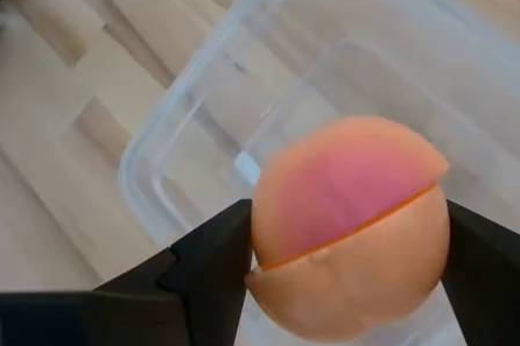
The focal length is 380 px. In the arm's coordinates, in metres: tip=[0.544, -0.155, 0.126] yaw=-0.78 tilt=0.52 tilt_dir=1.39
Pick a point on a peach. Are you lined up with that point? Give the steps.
Peach: at (348, 226)
Where the gripper would land: (350, 213)
Error right in the picture ~ 0.006 m
Error up in the picture ~ 0.001 m
Picture right, in the arm's axes = (cos(yaw), sin(yaw)) = (cos(-0.78), sin(-0.78)) = (0.711, -0.703)
Picture up, in the arm's axes = (-sin(yaw), cos(yaw)) = (0.703, 0.711)
Move = error right * picture right + error up * picture up = 0.006 * (0.711, -0.703) + 0.001 * (0.703, 0.711) = (0.005, -0.004) m
New position = tip + move = (0.544, -0.155) + (0.005, -0.004) = (0.549, -0.159) m
Length of the move = sqrt(0.005**2 + (-0.004)**2) = 0.006 m
Lined up (within 0.02 m)? 0.006 < 0.02, so yes
